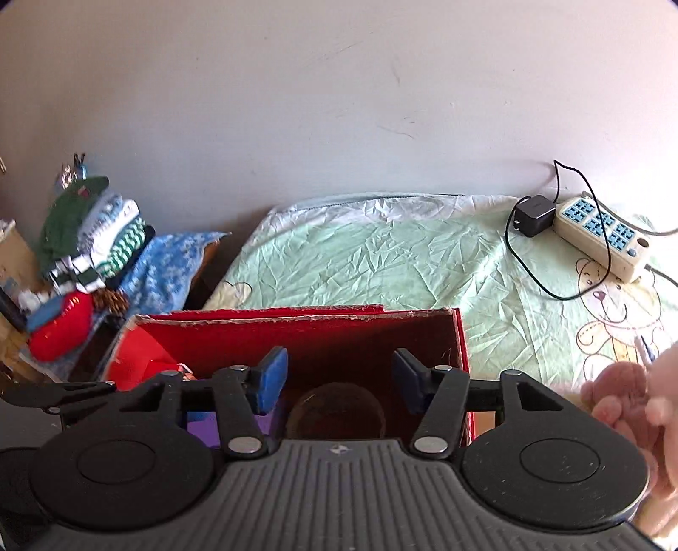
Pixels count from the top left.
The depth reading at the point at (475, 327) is 0.33 m.
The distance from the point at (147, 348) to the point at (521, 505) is 0.33 m.
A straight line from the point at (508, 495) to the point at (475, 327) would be 0.31 m long.
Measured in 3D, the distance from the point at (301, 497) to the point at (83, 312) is 0.66 m.
